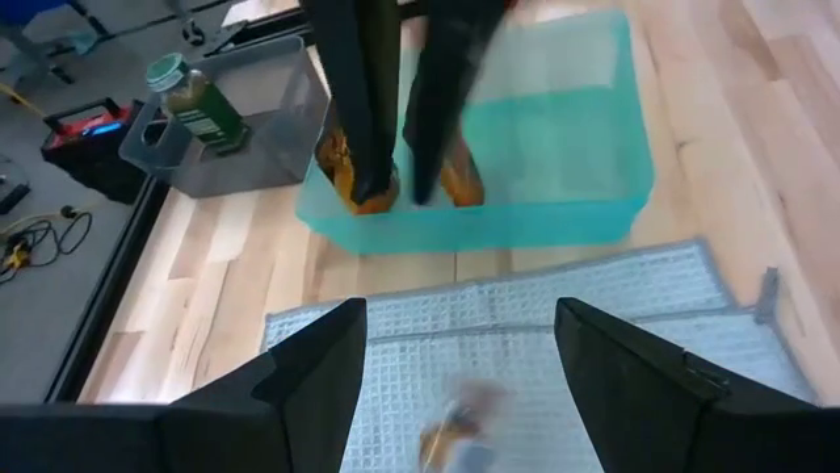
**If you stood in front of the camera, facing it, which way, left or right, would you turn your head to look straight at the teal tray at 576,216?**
Left

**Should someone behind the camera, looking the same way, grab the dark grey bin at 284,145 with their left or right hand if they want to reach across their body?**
Right

